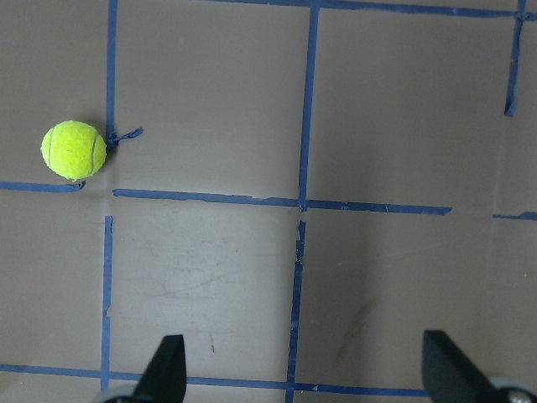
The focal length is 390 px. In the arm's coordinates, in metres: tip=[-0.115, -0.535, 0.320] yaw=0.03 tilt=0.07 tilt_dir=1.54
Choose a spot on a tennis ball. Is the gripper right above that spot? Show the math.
Tennis ball: at (73, 149)
Spot straight below the gripper: (282, 237)
Error right in the image ≈ -0.223 m
Error up in the image ≈ 0.110 m
Image right, in the arm's axes = (cos(yaw), sin(yaw)) = (cos(0.03), sin(0.03)) = (1.000, 0.030)
Image up, in the arm's axes = (-sin(yaw), cos(yaw)) = (-0.030, 1.000)
Move = error right × image right + error up × image up = -0.223 × (1.000, 0.030) + 0.110 × (-0.030, 1.000) = (-0.226, 0.103) m
Goal = tip + move = (-0.115, -0.535) + (-0.226, 0.103) = (-0.341, -0.432) m
Distance to move = √((-0.226)² + 0.103²) = 0.248 m
Lined up (within 0.02 m)? 0.248 ≥ 0.02, so no
